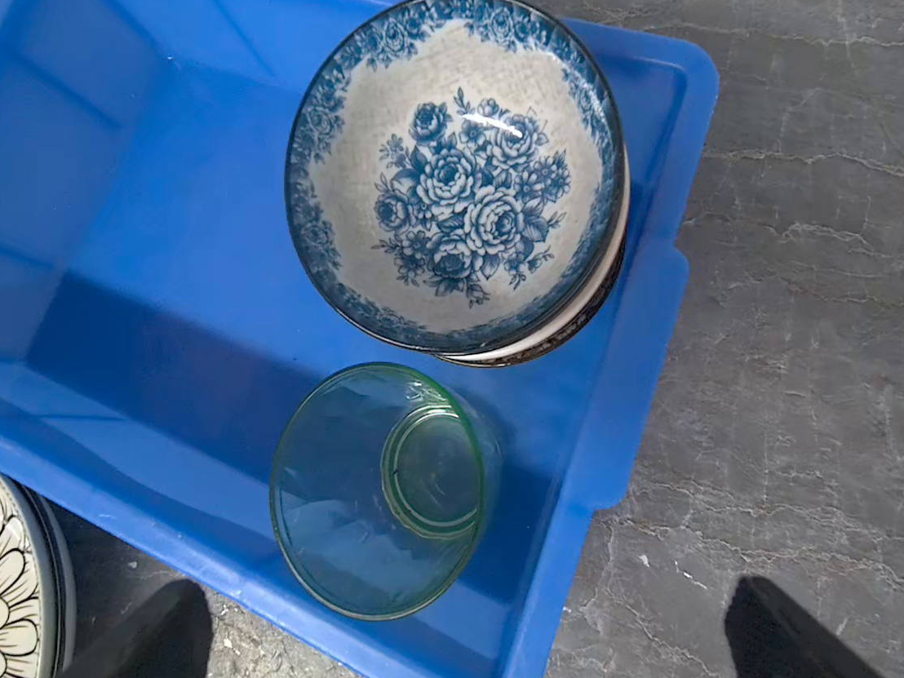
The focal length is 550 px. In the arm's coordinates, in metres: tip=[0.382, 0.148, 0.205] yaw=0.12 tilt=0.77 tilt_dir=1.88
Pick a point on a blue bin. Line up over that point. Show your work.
Blue bin: at (123, 245)
Spot straight below the gripper: (528, 526)
Error right in the image ≈ -0.253 m
Error up in the image ≈ 0.157 m
Image right, in the arm's axes = (cos(yaw), sin(yaw)) = (cos(0.12), sin(0.12)) = (0.993, 0.120)
Image up, in the arm's axes = (-sin(yaw), cos(yaw)) = (-0.120, 0.993)
Move = error right · image right + error up · image up = -0.253 · (0.993, 0.120) + 0.157 · (-0.120, 0.993) = (-0.270, 0.126) m
Target = tip + move = (0.382, 0.148) + (-0.270, 0.126) = (0.112, 0.274) m
Length of the move = √((-0.270)² + 0.126²) = 0.298 m
Lined up before moving (within 0.02 m)? 0.298 ≥ 0.02, so no
